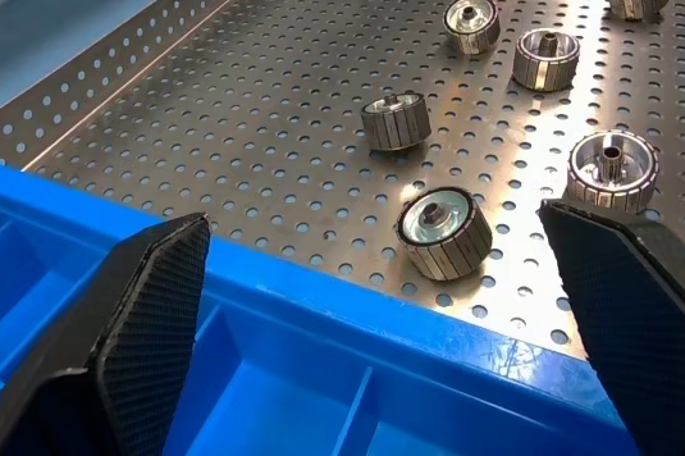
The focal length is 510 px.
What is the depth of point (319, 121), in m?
0.31
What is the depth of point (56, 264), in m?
0.23
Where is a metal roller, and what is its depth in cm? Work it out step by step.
Pixel: (444, 233)
Edges: (421, 194), (469, 272)
Size in the image = √((469 − 421)² + (272 − 194)²) = 92 px
Actual size ≈ 3.9 cm
Depth = focal length × actual size ÷ size in the image = 510 × 3.9 ÷ 92 = 21.6 cm
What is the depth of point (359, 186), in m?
0.27
